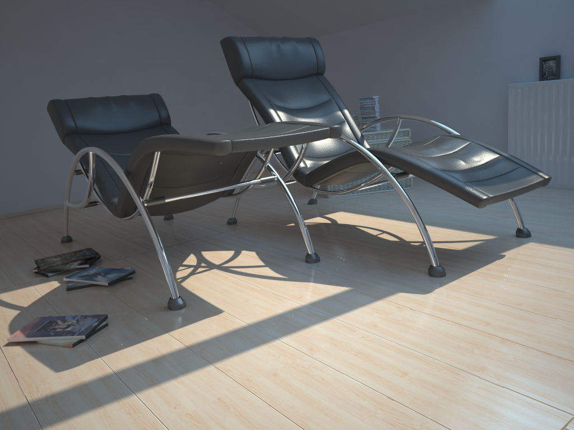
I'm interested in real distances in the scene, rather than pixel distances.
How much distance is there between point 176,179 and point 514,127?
2809 mm

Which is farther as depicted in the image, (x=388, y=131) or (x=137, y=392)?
(x=388, y=131)

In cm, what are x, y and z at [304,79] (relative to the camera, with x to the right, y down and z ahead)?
(12, -94, 345)

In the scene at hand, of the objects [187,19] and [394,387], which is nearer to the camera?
[394,387]

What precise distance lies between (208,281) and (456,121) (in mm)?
3030

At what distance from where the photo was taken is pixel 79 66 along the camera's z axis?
4.79 metres

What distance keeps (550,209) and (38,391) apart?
9.78ft

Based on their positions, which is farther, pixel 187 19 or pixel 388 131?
pixel 187 19

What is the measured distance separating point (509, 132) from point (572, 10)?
0.94 m

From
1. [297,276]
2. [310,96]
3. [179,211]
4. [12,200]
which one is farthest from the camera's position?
[12,200]

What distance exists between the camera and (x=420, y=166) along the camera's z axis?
2228mm

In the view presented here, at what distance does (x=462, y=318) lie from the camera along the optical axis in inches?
69.4

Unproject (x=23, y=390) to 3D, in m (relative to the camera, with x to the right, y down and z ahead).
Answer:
(-0.82, 0.54, 1.54)

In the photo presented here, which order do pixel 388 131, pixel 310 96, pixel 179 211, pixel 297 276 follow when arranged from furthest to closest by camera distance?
pixel 388 131 > pixel 310 96 > pixel 179 211 > pixel 297 276

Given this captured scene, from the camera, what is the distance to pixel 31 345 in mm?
1853

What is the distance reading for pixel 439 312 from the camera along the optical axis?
183cm

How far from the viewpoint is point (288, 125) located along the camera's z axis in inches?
88.5

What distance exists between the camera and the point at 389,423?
123 centimetres

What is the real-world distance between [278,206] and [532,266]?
217 cm

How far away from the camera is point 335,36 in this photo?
5.40 metres

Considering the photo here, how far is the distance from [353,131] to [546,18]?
1.77 meters

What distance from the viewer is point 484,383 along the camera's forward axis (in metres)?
1.37

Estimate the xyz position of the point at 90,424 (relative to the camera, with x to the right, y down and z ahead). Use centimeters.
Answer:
(-53, 56, 134)
